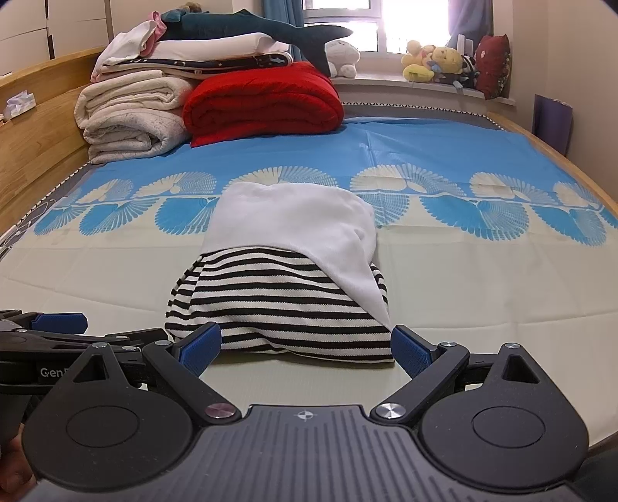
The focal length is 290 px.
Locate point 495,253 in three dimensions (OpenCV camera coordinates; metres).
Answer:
(0.324, -0.011, 0.426)

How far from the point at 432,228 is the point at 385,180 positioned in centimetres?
20.8

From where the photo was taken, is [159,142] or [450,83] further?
[450,83]

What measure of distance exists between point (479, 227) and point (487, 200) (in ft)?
0.415

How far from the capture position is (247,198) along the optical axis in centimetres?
43.5

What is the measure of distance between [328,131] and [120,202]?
2.352ft

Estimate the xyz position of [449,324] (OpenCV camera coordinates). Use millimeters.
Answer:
(179, 83, 330)

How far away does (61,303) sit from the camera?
1.332 feet

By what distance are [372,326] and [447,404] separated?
0.860ft

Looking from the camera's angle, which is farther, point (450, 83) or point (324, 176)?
point (450, 83)

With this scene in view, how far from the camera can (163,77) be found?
846mm

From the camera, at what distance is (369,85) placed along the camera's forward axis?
1.207 meters

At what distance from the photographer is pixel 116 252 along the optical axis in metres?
0.513

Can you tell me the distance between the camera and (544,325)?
0.303m

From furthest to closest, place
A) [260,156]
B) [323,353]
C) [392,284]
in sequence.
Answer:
[260,156] > [392,284] > [323,353]

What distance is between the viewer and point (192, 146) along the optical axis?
96.4cm

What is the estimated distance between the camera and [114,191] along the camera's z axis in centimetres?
75.8

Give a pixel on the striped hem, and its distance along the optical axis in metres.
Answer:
[278, 340], 0.314 metres
